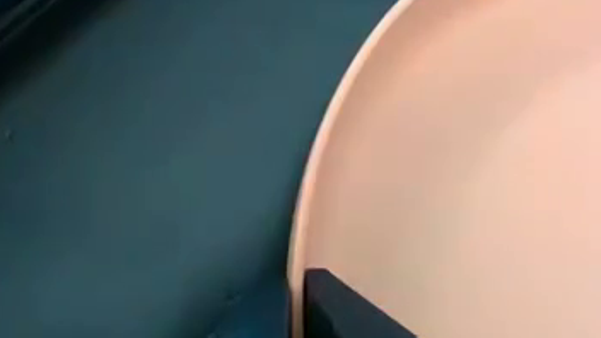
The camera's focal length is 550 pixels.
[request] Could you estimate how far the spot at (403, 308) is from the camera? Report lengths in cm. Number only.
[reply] 11.2
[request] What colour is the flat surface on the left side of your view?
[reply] Dark teal
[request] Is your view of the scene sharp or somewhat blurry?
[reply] Somewhat blurry
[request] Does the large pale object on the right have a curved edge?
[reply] Yes, it's curved
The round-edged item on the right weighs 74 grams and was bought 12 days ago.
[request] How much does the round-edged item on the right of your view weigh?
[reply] The round-edged item on the right weighs 74 grams.
